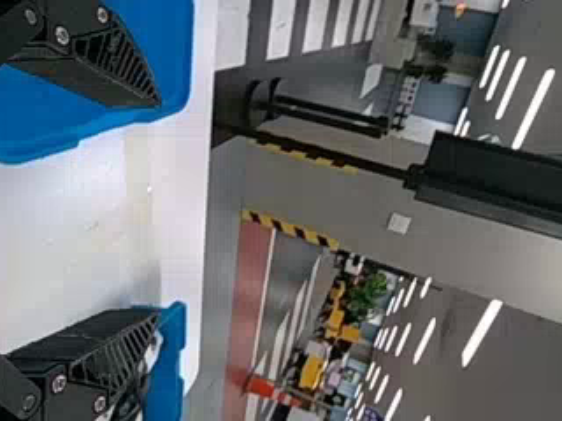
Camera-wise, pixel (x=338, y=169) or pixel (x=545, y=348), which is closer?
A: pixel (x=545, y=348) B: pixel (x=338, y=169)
B
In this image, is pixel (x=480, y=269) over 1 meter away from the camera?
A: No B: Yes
B
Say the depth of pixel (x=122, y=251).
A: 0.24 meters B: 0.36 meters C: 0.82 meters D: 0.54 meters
D
